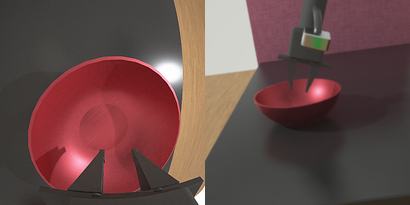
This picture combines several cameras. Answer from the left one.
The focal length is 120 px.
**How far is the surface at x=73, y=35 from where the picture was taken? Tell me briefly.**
Maybe 143 mm.

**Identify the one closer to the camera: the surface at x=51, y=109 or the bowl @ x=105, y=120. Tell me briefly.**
I'd say the surface at x=51, y=109.

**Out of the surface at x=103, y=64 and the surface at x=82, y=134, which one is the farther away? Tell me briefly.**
My answer is the surface at x=82, y=134.

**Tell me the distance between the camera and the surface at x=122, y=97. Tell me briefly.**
168 mm or so.

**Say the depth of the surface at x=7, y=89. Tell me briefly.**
Roughly 131 mm.

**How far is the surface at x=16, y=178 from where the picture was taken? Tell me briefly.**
Somewhere near 151 mm.

